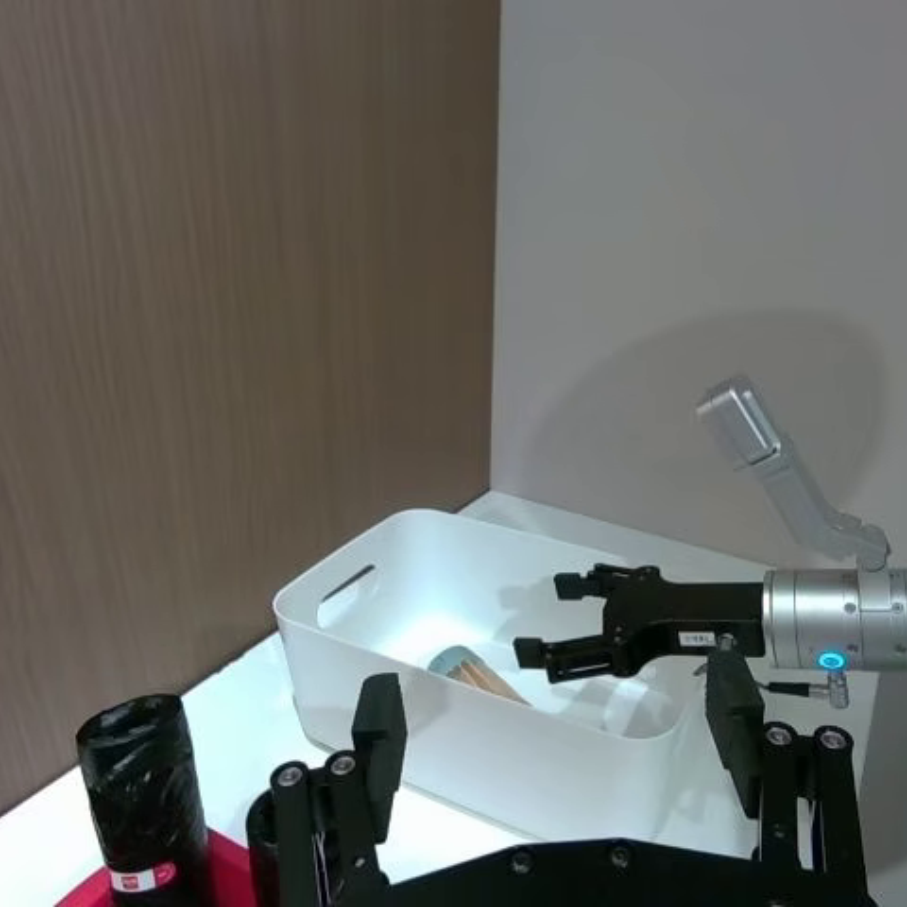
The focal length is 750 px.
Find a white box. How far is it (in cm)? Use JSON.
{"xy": [548, 770], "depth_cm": 44.6}
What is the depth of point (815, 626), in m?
0.405
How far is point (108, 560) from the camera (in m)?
0.523
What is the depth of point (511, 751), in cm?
45.4
